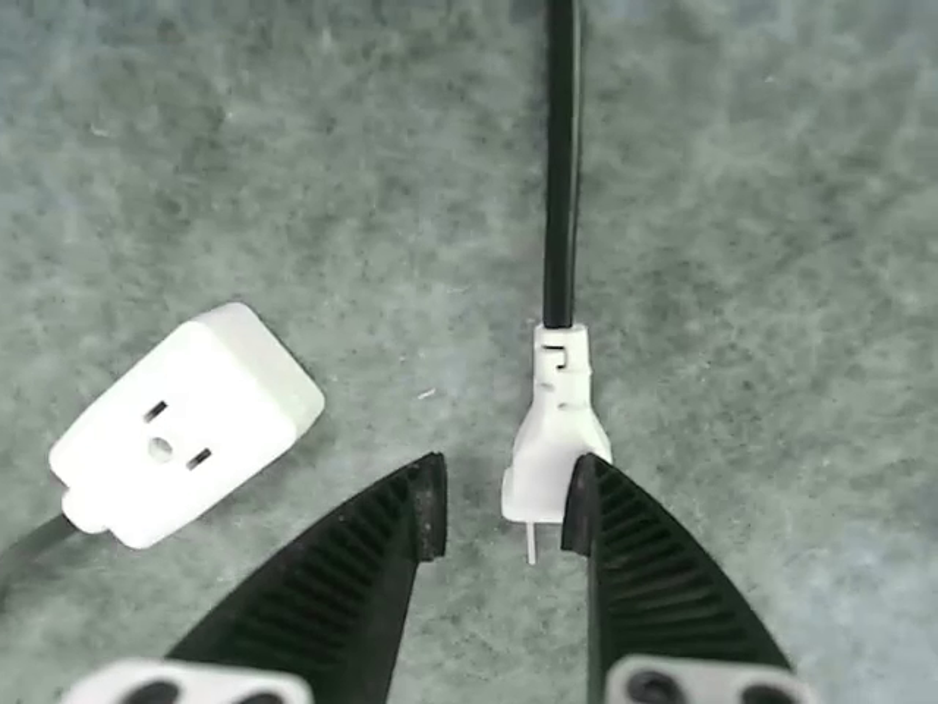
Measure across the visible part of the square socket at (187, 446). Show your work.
Real span ~ 2.9 cm
Opposite edges: (125, 375), (228, 493)
Span in the image = sqrt((228 - 125)**2 + (493 - 375)**2) = 157 px
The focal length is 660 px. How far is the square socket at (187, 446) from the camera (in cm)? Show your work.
Depth = focal length * real span / span in the image = 660 * 2.9 / 157 = 12.2 cm
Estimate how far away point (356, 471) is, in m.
0.151
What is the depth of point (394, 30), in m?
0.111
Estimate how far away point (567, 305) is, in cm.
12.4
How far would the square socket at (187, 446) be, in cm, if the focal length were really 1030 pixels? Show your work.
Depth = focal length * real span / span in the image = 1030 * 2.9 / 157 = 19.0 cm
